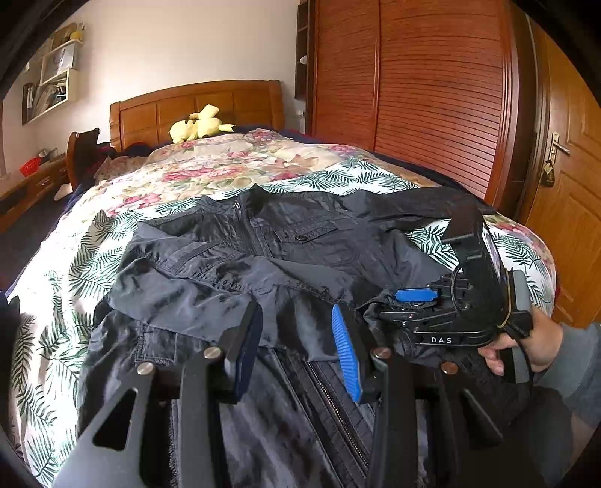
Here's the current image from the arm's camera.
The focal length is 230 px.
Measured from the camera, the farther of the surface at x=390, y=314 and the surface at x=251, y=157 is the surface at x=251, y=157.
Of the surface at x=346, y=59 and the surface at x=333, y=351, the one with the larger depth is the surface at x=346, y=59.
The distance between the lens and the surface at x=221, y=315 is 244 mm.
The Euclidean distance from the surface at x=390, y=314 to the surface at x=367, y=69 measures 1253 mm.
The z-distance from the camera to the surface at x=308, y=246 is 383 mm.
